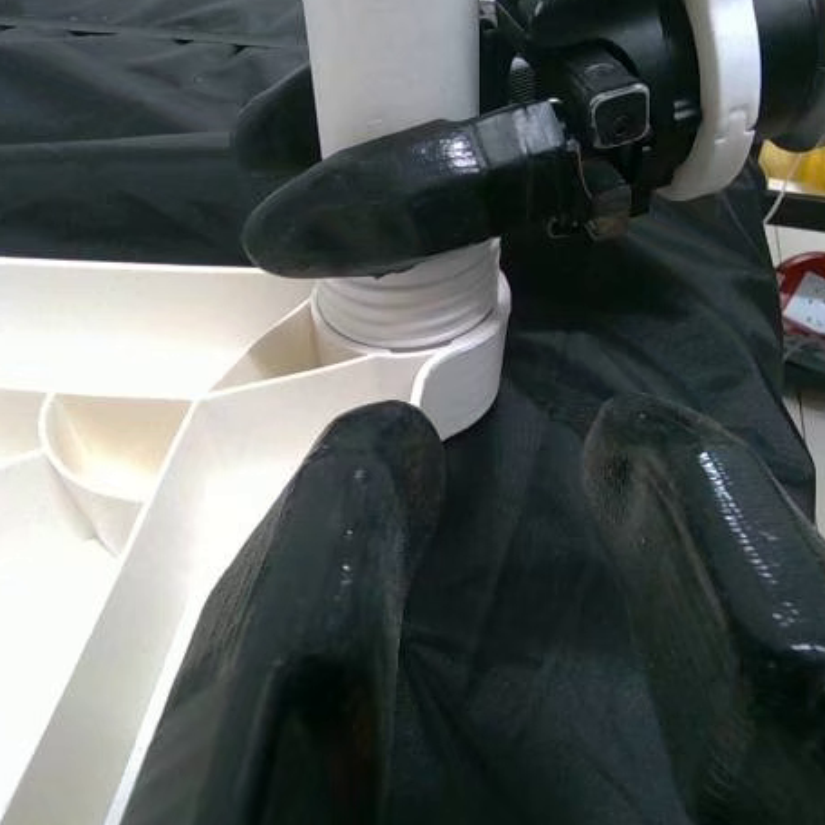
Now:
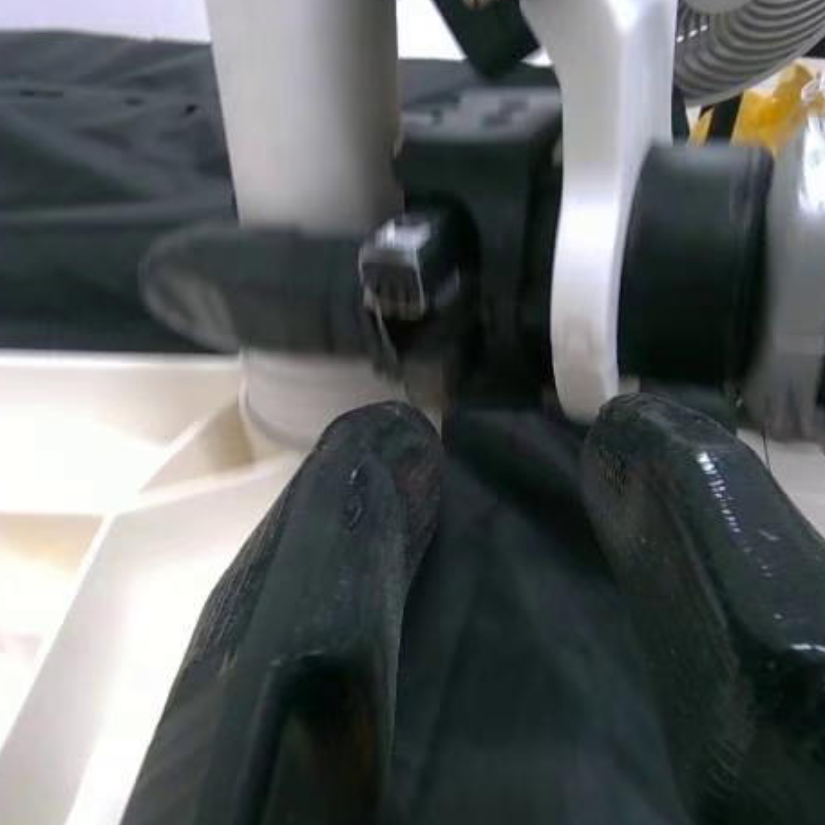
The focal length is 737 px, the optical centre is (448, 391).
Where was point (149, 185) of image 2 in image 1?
[200, 119]
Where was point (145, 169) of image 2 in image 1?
[196, 104]
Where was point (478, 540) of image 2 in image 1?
[529, 449]
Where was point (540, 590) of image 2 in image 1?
[590, 497]
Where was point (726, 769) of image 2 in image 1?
on the gripper
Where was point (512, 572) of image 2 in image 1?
[563, 480]
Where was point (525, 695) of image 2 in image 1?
[576, 591]
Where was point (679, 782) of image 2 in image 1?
on the gripper
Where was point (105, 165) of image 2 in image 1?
[158, 100]
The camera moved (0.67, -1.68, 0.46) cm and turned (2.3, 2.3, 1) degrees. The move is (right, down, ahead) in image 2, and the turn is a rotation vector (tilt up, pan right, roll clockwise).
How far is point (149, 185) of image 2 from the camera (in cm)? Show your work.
Match in image 1: (200, 119)
Lens distortion: small
Without the rotation = (200, 119) rotated by (-2.3, -2.3, -1) degrees = (166, 153)
Shift in y = 153 - 185 = -32 px
Pixels from centre = 153 - 391 = -238 px
Depth = (focal length × move down - pixels from centre × move ahead) / shift = (737 × (-1.68) - (-238) × 0.46) / (-32) = (-1238.16 - (-109.48)) / (-32) = -1128.68 / (-32) = 35.3 cm
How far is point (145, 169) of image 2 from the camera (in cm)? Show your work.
Match in image 1: (196, 104)
Lens distortion: small
Without the rotation = (196, 104) rotated by (-2.3, -2.3, -1) degrees = (162, 138)
Shift in y = 138 - 169 = -31 px
Pixels from centre = 138 - 391 = -253 px
Depth = (focal length × move down - pixels from centre × move ahead) / shift = (737 × (-1.68) - (-253) × 0.46) / (-31) = (-1238.16 - (-116.38)) / (-31) = -1121.78 / (-31) = 36.2 cm
